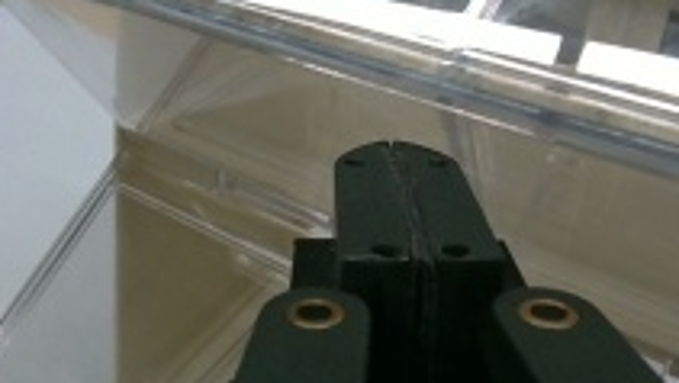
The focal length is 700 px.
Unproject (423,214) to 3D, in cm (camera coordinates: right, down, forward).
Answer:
(1.1, 0.3, 9.2)

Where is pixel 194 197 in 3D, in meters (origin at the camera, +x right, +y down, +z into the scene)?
(-0.046, 0.002, 0.220)

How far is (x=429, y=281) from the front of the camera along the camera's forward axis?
82mm

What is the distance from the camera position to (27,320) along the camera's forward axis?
21.4 cm

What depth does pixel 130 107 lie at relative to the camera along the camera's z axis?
0.203m

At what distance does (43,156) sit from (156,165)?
0.819 feet

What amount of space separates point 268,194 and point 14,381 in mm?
92

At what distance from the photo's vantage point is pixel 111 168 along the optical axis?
0.229 meters

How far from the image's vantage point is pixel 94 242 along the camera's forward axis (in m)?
0.224

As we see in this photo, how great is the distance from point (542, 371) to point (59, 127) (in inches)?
18.05

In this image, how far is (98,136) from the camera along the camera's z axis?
45.8cm

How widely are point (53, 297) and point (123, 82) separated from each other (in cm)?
7.7

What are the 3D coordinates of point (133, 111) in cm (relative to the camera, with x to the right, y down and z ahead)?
(-6.1, -2.4, 20.4)

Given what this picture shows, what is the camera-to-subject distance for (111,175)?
0.751ft

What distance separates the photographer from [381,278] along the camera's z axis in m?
0.081

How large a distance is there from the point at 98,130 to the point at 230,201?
285mm

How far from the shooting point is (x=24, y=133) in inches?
18.21
